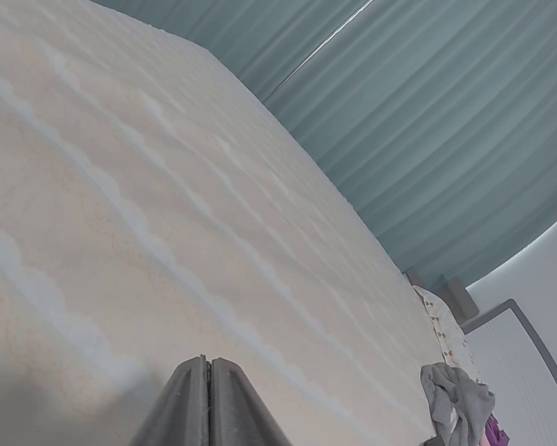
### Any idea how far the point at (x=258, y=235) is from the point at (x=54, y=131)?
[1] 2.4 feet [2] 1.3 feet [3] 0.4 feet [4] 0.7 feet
4

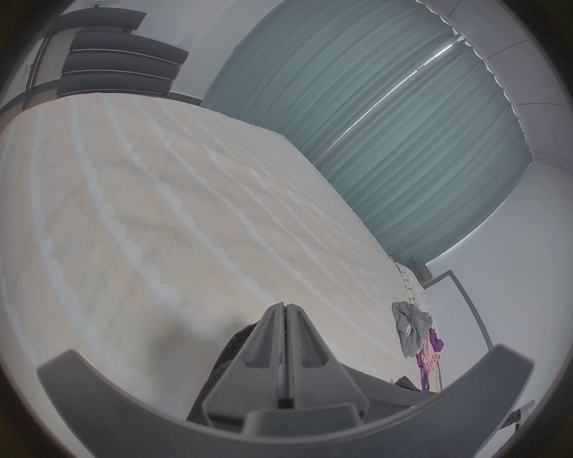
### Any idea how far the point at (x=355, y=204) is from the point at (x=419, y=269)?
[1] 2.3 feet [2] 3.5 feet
2

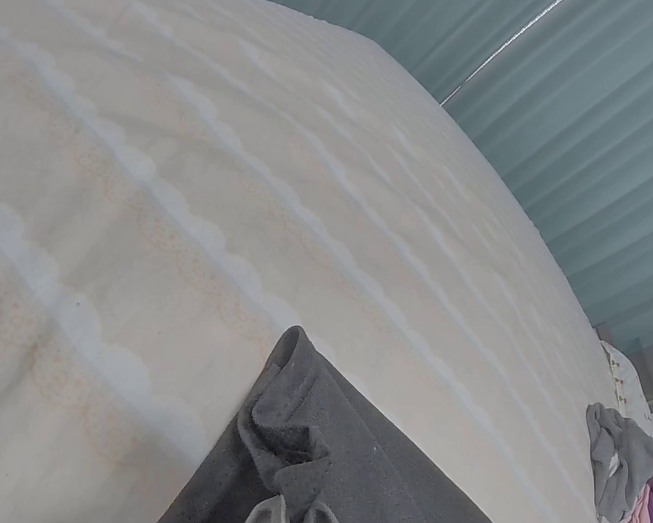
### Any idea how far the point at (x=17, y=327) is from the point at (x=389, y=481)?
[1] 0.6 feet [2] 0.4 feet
1

